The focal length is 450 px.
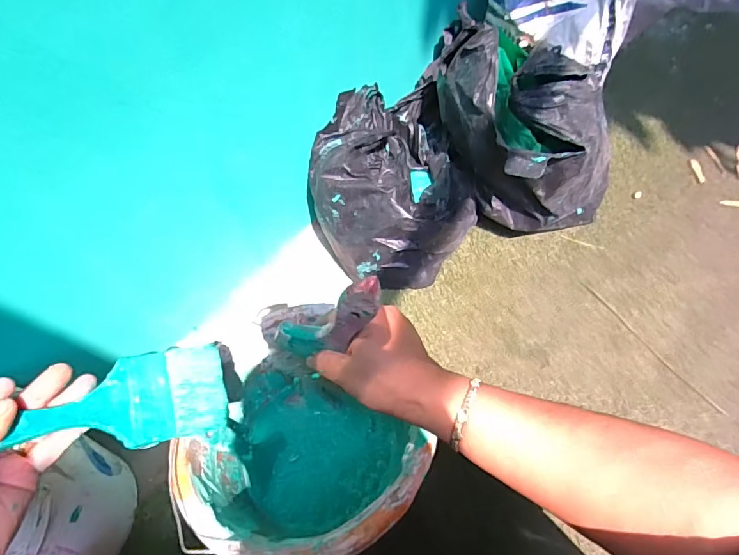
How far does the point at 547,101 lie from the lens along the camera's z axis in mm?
630

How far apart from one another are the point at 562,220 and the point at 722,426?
13.99 inches

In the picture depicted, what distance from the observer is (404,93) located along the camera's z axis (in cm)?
83.1

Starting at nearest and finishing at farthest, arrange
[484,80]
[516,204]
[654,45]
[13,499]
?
1. [13,499]
2. [484,80]
3. [516,204]
4. [654,45]

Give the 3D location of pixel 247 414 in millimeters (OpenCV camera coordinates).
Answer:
(-147, 165, 540)

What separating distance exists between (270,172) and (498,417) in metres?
0.57

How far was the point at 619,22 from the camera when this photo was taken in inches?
26.82

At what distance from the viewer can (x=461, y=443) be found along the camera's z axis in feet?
1.01

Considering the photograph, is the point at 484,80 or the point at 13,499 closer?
the point at 13,499

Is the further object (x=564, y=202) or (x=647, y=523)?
(x=564, y=202)

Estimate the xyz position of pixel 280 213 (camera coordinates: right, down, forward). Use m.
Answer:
(-0.152, -0.110, 0.768)

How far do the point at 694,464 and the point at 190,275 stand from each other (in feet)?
2.09

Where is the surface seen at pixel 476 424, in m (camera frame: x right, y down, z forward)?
(0.072, 0.099, 0.302)

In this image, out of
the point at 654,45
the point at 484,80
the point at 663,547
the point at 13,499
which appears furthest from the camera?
the point at 654,45

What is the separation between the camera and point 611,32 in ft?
2.29

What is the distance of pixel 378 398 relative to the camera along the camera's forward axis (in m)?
0.33

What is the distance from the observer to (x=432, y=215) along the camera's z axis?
2.240 feet

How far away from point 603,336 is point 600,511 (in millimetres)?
456

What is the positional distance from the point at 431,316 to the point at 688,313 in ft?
1.29

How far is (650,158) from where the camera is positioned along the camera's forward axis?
0.92 metres

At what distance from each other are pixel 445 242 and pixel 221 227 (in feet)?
1.15

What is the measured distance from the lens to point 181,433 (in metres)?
0.35

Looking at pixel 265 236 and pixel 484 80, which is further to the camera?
pixel 265 236
